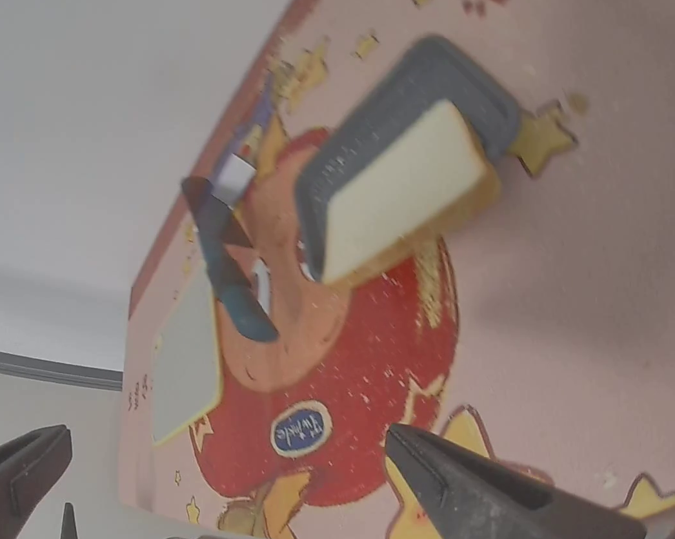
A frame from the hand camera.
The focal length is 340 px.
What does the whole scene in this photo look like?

A gripper's dark jaws are over a pink surface decorated with yellow stars and a cartoon figure in red. A slice of bread rests on a dark grey tray, with a dark blue-green object and a pale, yellow-edged panel nearby. A plain greyish-white area lies beyond the surface's edge.

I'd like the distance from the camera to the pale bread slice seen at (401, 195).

6.8 in

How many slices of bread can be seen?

Just one

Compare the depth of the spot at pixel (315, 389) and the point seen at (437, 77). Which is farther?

the spot at pixel (315, 389)

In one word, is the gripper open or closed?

Open

